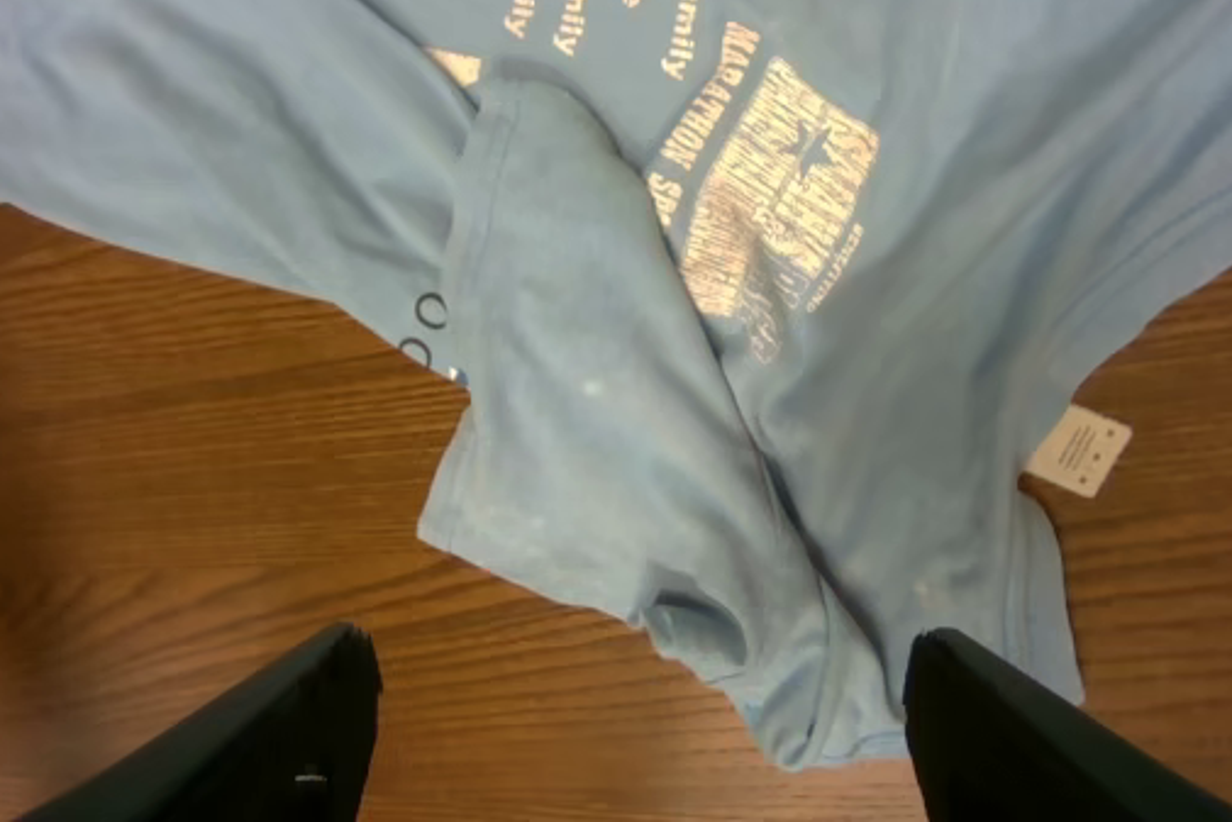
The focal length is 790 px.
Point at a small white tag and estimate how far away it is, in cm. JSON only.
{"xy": [1077, 454], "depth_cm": 25.7}
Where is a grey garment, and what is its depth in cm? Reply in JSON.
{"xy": [828, 191], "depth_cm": 26.4}
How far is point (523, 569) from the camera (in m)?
0.327
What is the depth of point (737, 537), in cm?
29.0
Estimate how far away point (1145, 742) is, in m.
0.268
